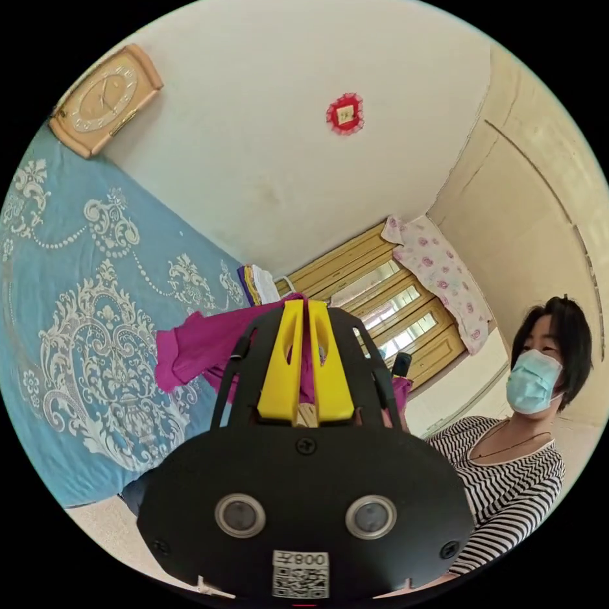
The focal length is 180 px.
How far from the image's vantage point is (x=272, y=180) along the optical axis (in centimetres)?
104.9

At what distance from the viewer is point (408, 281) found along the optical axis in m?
2.118

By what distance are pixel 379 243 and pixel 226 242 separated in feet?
6.259

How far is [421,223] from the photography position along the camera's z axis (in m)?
2.728

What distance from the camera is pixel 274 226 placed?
4.843 ft

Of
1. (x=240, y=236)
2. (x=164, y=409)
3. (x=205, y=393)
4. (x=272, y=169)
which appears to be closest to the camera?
(x=164, y=409)

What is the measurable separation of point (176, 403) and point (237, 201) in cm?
117.2

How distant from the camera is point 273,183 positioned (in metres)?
1.069

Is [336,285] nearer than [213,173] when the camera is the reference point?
No

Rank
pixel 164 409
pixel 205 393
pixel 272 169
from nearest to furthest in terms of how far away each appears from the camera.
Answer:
pixel 164 409 < pixel 205 393 < pixel 272 169

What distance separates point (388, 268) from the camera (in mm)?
2210

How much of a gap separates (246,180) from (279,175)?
9.09 inches

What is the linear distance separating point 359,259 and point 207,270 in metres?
1.881

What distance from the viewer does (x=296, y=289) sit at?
2355 millimetres

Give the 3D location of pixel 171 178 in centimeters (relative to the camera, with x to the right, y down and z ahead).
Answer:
(-69.4, -65.9, 65.7)

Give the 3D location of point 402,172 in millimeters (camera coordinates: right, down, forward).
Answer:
(1045, -1419, 1477)

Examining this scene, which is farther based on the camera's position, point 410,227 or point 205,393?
point 410,227

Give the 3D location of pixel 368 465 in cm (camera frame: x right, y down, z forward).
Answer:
(1.9, 4.9, 4.0)

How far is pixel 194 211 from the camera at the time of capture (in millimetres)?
917

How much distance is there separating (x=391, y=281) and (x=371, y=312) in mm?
490

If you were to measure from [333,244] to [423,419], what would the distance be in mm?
2558

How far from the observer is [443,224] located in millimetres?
2515

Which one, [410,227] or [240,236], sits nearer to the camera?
[240,236]
